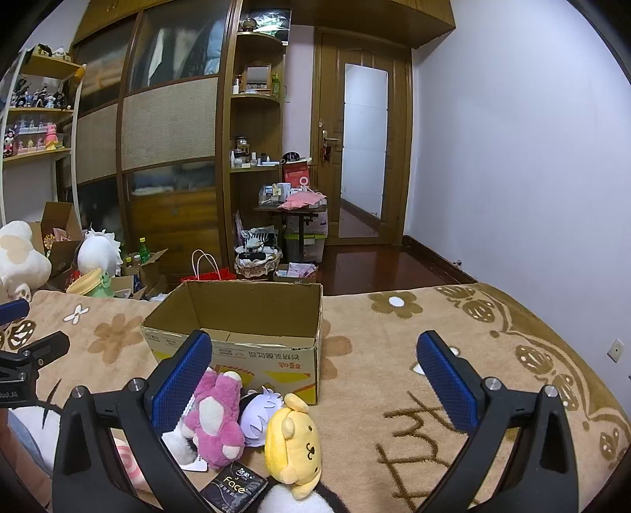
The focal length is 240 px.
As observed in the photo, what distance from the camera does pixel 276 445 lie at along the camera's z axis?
0.576ft

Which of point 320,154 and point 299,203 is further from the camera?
point 320,154

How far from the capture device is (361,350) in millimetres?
385

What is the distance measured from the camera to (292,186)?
1.724m

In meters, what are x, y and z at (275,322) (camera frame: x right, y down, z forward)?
(-0.066, 0.103, 0.403)

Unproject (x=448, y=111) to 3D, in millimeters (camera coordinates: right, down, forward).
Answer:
(1027, -1157, 1391)

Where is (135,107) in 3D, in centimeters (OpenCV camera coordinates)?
(-106.0, -91.3, 92.2)

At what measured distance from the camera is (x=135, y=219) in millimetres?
1254

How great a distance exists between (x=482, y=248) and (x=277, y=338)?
1492mm

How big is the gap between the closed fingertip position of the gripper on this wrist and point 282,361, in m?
0.148

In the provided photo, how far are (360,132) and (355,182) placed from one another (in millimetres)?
455

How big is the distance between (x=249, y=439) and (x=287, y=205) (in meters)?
1.111

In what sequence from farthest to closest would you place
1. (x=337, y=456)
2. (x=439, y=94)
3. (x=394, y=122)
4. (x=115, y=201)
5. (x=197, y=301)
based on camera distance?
(x=394, y=122) > (x=439, y=94) > (x=115, y=201) > (x=197, y=301) > (x=337, y=456)

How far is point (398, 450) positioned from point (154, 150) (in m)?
1.584

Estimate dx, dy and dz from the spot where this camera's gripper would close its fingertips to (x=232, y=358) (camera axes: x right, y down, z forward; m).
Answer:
(-0.097, 0.076, 0.128)

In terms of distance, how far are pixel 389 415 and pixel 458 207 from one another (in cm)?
168.4

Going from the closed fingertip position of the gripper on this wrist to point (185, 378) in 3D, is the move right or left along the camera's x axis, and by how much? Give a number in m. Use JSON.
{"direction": "left", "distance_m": 0.050}

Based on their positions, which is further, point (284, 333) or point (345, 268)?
point (345, 268)

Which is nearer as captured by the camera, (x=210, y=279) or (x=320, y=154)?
(x=210, y=279)

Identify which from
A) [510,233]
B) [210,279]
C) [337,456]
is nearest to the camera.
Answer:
[337,456]

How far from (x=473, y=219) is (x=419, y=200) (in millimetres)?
695

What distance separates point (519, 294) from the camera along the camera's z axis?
3.314 ft

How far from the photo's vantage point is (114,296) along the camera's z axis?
2.468 feet

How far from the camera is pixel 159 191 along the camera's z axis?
1.253 meters

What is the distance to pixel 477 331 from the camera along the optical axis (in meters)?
0.393

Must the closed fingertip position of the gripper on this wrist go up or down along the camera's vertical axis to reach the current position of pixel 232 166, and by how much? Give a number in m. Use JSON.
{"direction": "up", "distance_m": 0.567}

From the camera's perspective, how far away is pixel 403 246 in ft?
7.520
